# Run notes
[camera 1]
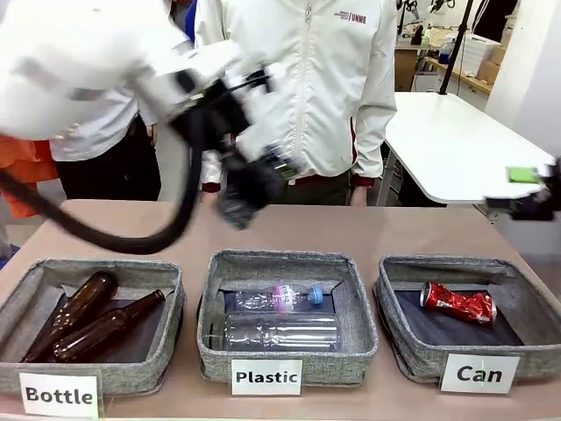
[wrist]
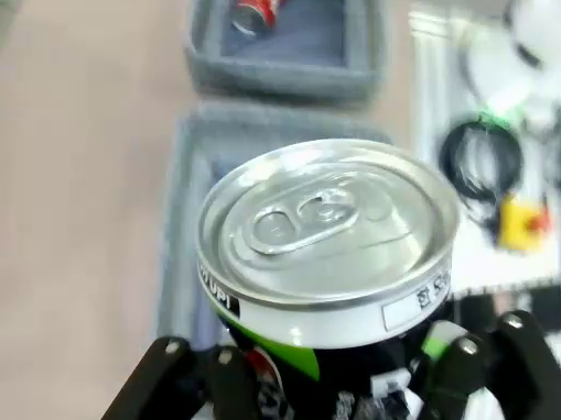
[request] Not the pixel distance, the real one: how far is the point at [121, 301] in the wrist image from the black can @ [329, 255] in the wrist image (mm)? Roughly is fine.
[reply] About 383 mm
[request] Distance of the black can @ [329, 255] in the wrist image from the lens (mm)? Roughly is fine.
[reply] About 101 mm
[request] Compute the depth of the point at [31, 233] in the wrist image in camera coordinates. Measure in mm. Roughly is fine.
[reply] About 423 mm
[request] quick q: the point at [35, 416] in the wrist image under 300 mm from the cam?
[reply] No
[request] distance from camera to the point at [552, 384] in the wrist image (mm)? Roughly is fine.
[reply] About 78 mm
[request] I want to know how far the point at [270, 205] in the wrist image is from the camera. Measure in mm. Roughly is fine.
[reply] About 119 mm
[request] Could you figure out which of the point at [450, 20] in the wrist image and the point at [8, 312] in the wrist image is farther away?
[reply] The point at [450, 20] in the wrist image
